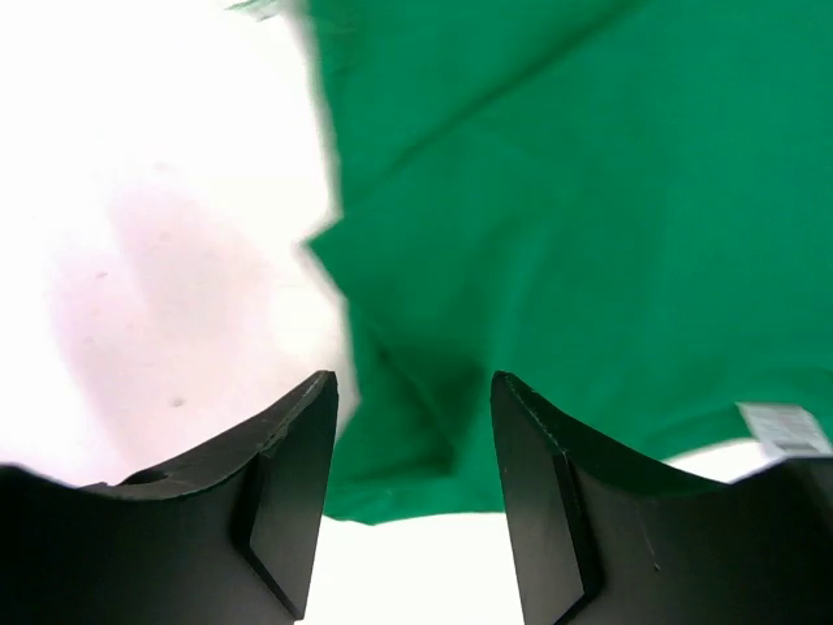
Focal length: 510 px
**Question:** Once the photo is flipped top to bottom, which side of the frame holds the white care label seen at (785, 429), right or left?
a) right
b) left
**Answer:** a) right

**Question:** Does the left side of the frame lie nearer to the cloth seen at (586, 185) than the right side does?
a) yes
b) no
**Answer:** b) no

